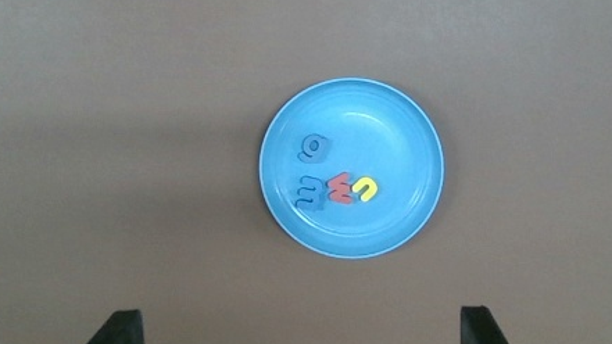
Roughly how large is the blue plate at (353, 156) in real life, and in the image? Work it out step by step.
Actual size ≈ 19.6 cm
Opposite edges: (260, 167), (443, 167)
Size in the image = 443 - 260 = 183 px
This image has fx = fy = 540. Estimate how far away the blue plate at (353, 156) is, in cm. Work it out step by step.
Depth = focal length · actual size / size in the image = 540 · 19.6 / 183 = 57.8 cm
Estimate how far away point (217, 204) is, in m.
0.61
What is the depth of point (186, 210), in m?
0.61
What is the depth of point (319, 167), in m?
0.59
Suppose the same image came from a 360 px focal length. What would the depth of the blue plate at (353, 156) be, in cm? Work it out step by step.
Depth = focal length · actual size / size in the image = 360 · 19.6 / 183 = 38.6 cm
